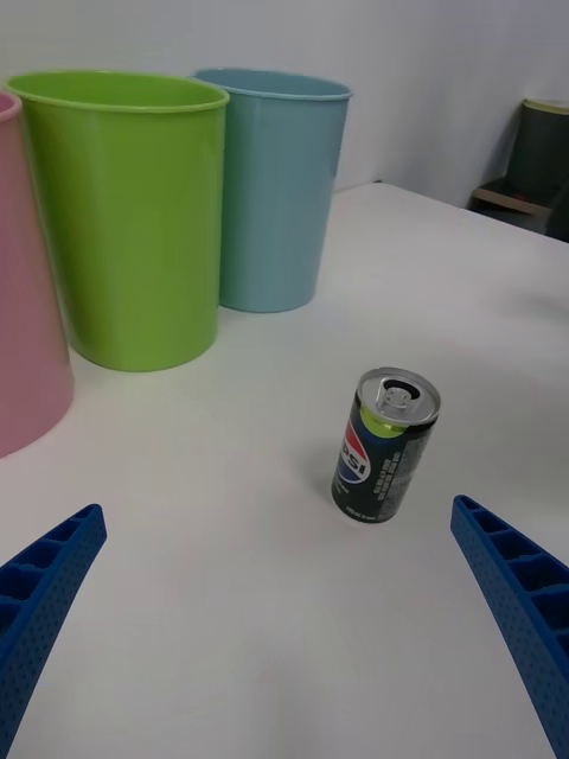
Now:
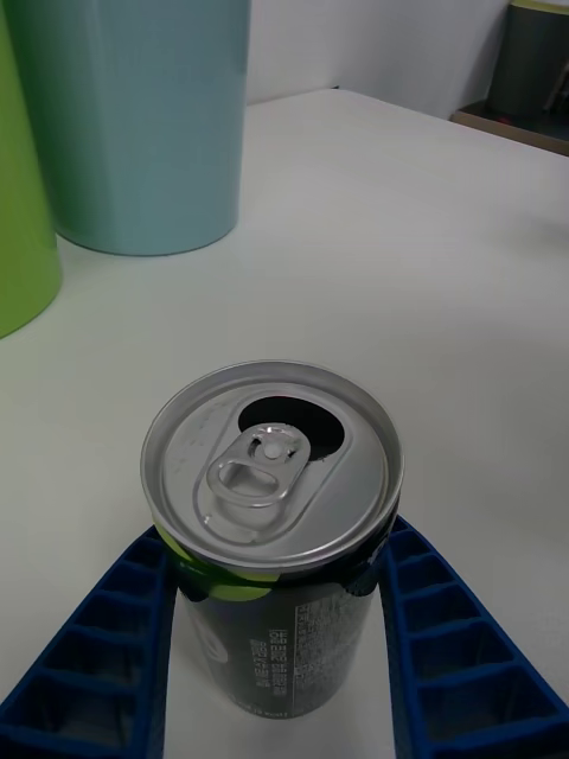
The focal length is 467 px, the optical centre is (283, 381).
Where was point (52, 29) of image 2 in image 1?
[236, 195]
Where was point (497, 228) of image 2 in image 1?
[494, 296]
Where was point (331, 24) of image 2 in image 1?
[376, 138]
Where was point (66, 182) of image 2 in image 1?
[223, 268]
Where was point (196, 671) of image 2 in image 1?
[323, 507]
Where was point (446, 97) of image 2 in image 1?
[469, 178]
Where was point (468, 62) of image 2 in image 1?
[488, 150]
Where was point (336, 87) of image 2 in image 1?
[378, 181]
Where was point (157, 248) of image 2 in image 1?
[271, 307]
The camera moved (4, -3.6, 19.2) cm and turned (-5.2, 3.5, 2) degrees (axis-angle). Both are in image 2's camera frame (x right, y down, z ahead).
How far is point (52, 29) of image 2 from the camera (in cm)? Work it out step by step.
Match in image 1: (236, 195)
Lens distortion: small
Corrected for the turn = (236, 195) rotated by (5.2, -3.5, -2) degrees = (197, 144)
Shift in x = 197 - 52 = 145 px
Pixels from centre = 197 - 283 = -86 px
Depth = (focal length * move right - pixels from centre * move ahead) / shift = (467 * 4 - (-86) * 19.2) / 145 = (1868 - (-1651.2)) / 145 = 3519.2 / 145 = 24.3 cm
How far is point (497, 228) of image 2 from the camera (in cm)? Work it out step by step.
Match in image 1: (494, 296)
Lens distortion: small
Corrected for the turn = (494, 296) rotated by (5.2, -3.5, -2) degrees = (461, 247)
Shift in x = 461 - 497 = -36 px
Pixels from centre = 461 - 283 = 178 px
Depth = (focal length * move right - pixels from centre * move ahead) / shift = (467 * 4 - 178 * 19.2) / (-36) = (1868 - 3417.6) / (-36) = -1549.6 / (-36) = 43.0 cm
